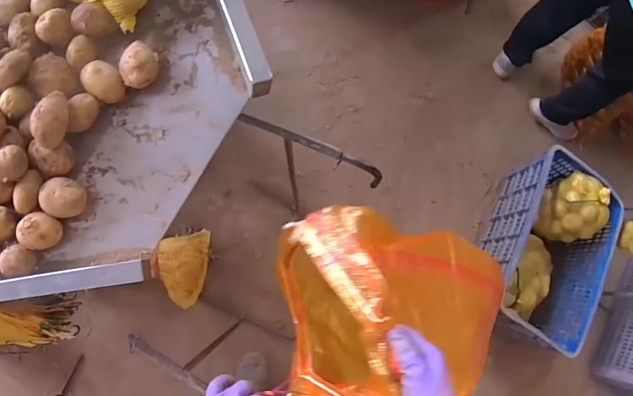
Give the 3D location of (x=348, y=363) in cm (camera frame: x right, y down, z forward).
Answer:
(5.2, 24.1, 61.3)

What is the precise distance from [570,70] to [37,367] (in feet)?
6.829

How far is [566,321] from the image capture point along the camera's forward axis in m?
1.147

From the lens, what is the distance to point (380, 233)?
60.8 centimetres

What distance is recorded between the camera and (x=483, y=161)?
4.580ft

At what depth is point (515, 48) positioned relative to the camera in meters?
1.297

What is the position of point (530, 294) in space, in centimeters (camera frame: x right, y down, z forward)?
(61.5, 24.3, 110.7)

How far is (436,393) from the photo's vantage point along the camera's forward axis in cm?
39.6

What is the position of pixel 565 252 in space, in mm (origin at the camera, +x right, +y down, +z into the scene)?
(865, 145, 1316)

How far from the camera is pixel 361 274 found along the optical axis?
481 millimetres

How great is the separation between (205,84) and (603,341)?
64.58 inches

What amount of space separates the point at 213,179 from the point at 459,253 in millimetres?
783

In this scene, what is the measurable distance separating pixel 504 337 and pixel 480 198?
456 millimetres

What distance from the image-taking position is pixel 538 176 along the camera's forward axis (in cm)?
114.0

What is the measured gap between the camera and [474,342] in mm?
668

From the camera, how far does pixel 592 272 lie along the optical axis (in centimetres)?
115.8
